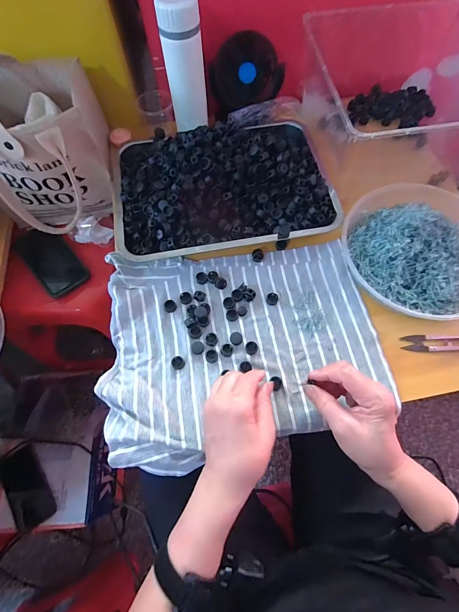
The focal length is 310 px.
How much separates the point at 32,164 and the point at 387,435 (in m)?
0.588

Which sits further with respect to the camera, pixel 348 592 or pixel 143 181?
pixel 143 181

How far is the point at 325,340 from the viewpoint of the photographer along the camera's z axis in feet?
1.392

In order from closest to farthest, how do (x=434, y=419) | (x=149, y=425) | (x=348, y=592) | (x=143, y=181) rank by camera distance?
(x=348, y=592), (x=149, y=425), (x=143, y=181), (x=434, y=419)

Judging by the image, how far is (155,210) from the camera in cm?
45.8

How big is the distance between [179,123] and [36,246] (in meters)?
0.407

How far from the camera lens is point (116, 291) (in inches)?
17.76

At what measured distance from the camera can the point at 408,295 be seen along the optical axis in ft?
1.398

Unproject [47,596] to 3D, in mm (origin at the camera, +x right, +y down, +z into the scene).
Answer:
(-417, 667, 701)

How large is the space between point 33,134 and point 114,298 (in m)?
0.245

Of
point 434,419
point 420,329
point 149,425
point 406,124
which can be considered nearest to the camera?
point 149,425

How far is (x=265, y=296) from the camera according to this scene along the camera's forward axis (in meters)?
0.454

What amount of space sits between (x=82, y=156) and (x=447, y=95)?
752 millimetres

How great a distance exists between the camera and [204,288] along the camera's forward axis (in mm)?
461

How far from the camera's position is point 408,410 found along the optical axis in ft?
2.863

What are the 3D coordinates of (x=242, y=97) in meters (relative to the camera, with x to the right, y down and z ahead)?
(0.023, -0.373, 0.545)

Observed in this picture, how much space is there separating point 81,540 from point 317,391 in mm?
807

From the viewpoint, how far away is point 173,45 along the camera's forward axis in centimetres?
44.3

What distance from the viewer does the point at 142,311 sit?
0.448 m

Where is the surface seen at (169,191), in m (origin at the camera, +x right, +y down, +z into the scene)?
(-0.089, -0.171, 0.455)

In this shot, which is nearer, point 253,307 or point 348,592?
point 348,592

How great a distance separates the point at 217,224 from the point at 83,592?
850 millimetres
